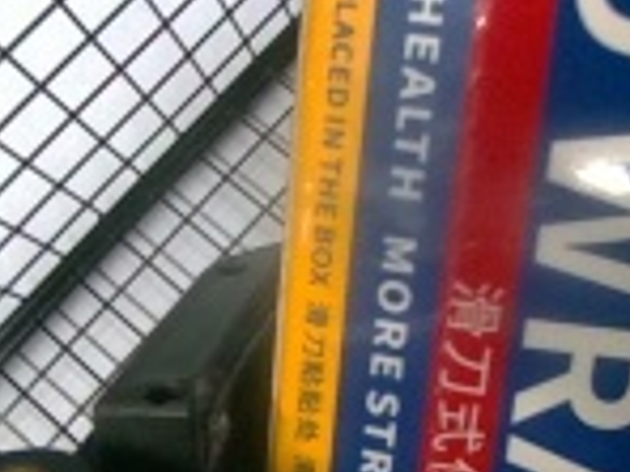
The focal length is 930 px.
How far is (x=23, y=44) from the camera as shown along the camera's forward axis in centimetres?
16.6

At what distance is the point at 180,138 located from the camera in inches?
8.67

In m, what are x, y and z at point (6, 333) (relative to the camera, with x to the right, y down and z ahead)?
(-0.066, 0.022, 0.214)

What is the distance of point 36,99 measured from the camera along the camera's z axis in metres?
0.178

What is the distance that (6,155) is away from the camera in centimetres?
18.2

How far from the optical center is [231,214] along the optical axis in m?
0.213

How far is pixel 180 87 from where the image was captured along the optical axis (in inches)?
8.18

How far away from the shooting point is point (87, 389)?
0.685 ft

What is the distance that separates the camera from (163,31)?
0.629 ft

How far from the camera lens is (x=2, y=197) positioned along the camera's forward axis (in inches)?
7.41
